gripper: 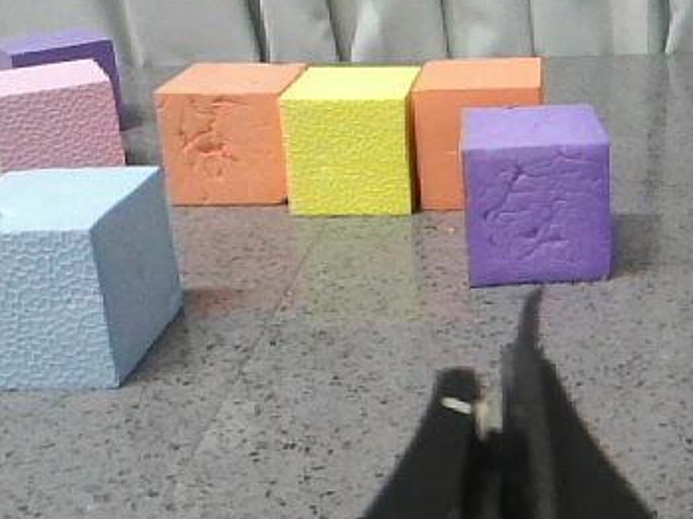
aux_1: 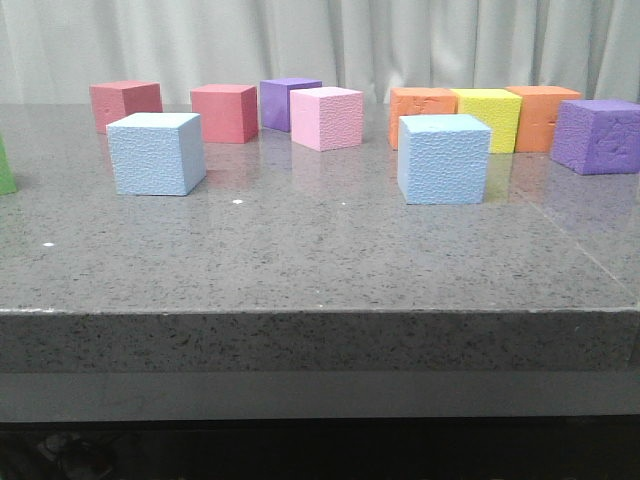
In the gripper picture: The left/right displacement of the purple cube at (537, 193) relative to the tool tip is 1.7 centimeters right.
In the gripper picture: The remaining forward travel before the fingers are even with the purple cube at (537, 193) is 25.7 centimeters.
